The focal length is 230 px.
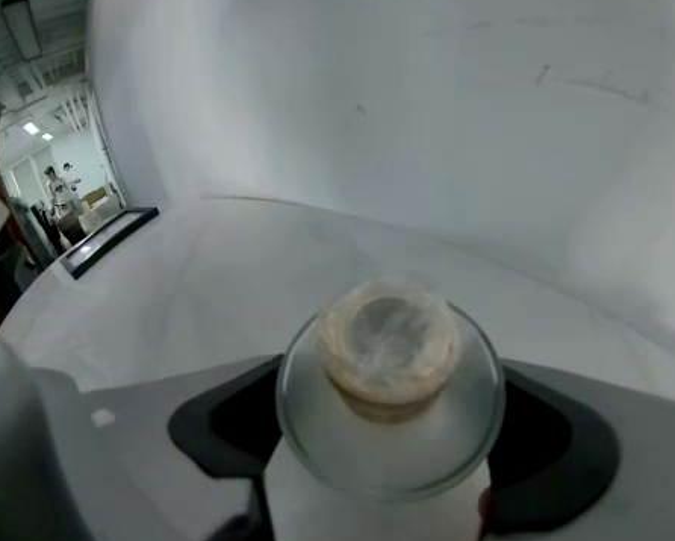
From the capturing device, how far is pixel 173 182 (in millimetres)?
696

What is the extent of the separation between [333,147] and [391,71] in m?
0.102

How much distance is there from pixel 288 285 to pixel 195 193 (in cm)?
57.7

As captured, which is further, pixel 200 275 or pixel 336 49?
pixel 200 275

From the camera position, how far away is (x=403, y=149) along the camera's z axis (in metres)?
0.184

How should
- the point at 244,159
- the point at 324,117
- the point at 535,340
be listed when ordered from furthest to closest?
the point at 244,159 → the point at 324,117 → the point at 535,340

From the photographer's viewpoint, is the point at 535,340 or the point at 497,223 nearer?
the point at 535,340

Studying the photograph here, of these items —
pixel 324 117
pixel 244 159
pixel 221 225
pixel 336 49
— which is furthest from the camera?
pixel 244 159

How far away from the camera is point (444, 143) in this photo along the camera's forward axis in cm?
15.7

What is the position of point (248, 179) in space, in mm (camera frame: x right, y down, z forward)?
(-158, -153, 376)

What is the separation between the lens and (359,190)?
0.244m

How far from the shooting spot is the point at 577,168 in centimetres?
9.8

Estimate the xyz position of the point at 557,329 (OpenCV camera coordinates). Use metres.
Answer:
(0.165, 0.052, 0.126)

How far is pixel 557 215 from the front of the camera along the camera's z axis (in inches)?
4.95

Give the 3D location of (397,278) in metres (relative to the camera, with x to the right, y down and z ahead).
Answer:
(0.050, 0.007, 0.187)

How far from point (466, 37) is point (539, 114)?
7.8 centimetres

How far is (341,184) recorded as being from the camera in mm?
256

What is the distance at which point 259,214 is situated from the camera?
0.307 meters

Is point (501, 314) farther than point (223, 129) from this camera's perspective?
No

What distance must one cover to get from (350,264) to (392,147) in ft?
0.382

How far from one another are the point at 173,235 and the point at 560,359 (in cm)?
46.8

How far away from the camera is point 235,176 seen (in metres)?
0.400

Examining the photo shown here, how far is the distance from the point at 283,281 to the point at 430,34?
0.236 m
